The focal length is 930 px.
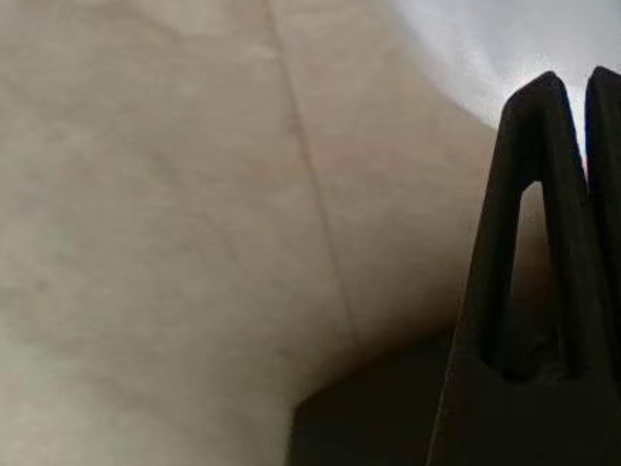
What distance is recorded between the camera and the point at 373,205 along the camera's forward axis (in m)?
0.632

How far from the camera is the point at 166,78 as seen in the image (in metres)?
0.577

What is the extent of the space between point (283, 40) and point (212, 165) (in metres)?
0.107

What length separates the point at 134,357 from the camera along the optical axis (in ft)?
2.437

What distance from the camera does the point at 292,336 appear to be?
0.721m

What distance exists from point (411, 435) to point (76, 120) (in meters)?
0.280

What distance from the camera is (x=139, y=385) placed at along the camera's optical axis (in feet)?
2.510

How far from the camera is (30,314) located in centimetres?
71.9

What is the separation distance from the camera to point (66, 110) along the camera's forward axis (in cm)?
60.0

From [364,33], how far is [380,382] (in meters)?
0.242

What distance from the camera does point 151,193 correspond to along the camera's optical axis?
63.8cm

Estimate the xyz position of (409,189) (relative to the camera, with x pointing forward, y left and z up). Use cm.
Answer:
(62.0, -6.7, 2.9)

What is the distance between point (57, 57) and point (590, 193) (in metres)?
0.510

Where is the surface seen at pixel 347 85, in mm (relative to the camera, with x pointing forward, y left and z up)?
(569, -23, 90)

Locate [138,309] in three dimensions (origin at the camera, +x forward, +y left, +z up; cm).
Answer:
(71.0, 11.9, -5.3)

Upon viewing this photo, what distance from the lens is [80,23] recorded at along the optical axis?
0.559 m
